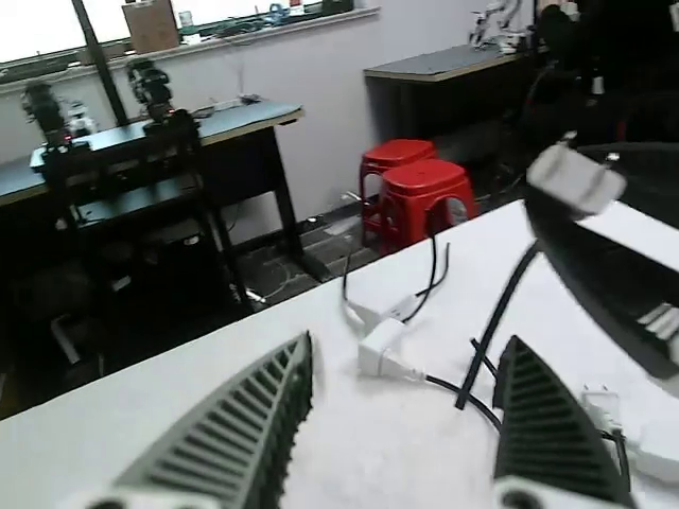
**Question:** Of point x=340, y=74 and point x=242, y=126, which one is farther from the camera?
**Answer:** point x=340, y=74

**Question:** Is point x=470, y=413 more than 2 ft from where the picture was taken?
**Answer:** nope

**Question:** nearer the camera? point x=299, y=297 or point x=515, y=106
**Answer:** point x=299, y=297

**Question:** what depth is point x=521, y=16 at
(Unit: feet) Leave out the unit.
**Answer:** 7

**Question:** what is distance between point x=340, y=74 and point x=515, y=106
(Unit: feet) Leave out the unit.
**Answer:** 3

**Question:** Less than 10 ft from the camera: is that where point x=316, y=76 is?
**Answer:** yep

